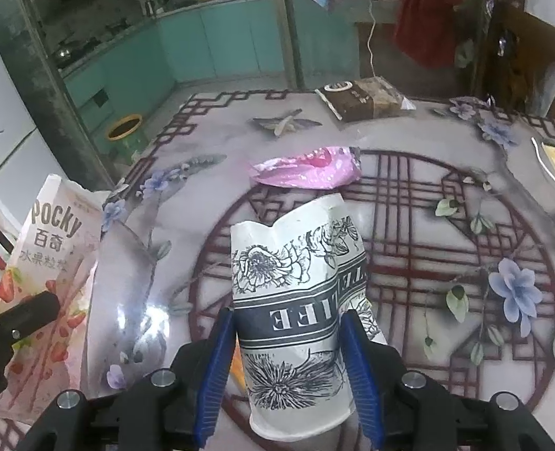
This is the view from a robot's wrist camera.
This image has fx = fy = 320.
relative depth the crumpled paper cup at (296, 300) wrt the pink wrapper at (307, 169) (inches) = -13
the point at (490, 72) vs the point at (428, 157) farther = point at (490, 72)
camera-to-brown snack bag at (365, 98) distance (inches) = 20
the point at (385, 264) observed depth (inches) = 13
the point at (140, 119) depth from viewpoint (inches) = 74
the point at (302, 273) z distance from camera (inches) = 4
